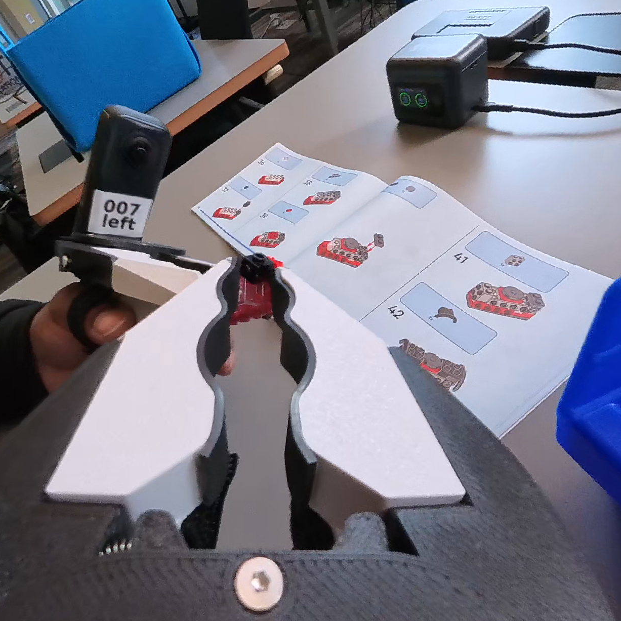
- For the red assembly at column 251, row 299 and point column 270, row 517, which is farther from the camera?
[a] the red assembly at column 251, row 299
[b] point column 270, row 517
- [b] point column 270, row 517
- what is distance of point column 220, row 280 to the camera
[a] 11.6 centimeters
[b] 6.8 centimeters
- [a] 11.6 centimeters
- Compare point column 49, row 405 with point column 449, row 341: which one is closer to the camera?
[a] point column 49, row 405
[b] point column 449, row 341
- [a] point column 49, row 405
